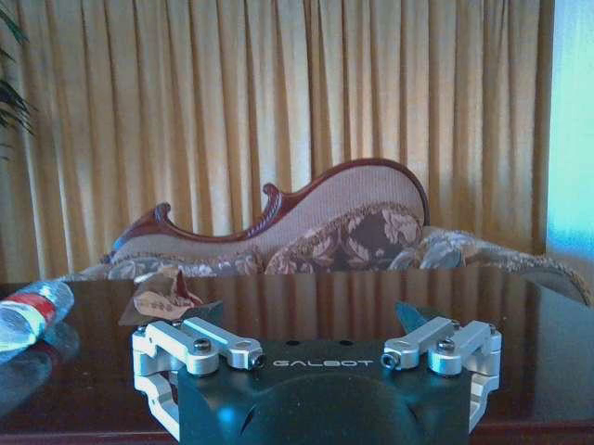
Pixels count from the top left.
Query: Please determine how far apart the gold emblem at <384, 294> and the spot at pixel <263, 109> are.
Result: I can't tell, because I don't see any gold emblem.
Query: So how far away from us is the spot at pixel <357, 265> in this picture?
Result: 5.2ft
Query: Let me know the depth of the spot at pixel <251, 16>.
Result: 7.5ft
